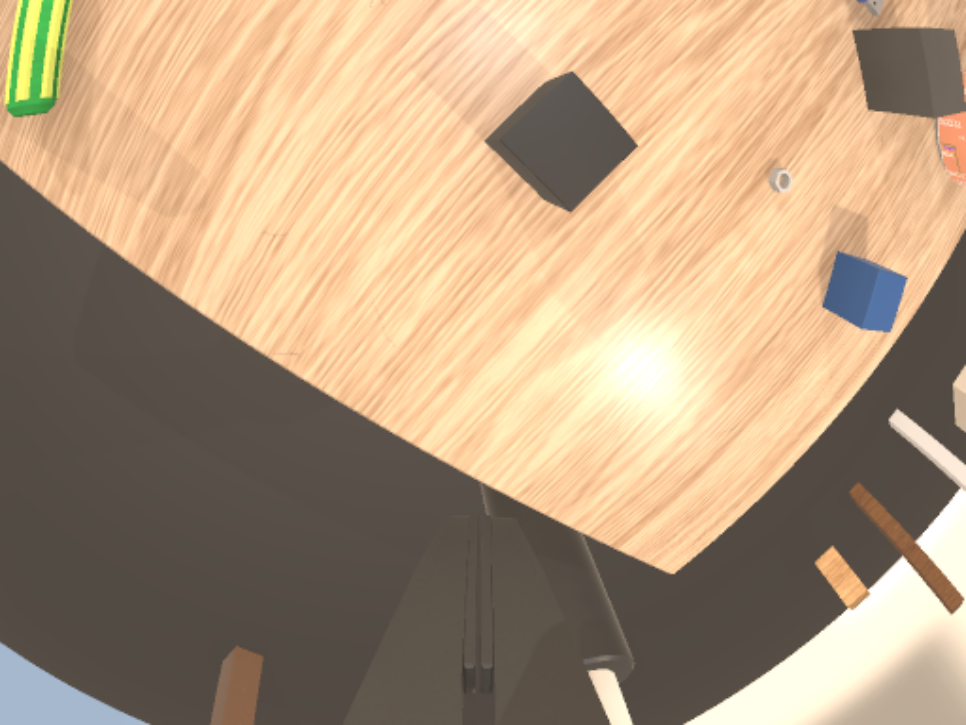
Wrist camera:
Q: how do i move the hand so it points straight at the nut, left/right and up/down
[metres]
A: right 0.130 m and up 0.095 m
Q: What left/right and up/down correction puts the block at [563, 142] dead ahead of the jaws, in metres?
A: right 0.023 m and up 0.090 m
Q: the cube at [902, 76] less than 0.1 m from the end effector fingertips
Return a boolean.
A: false
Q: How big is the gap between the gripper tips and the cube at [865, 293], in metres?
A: roughly 0.203 m
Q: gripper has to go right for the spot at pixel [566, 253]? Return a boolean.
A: true
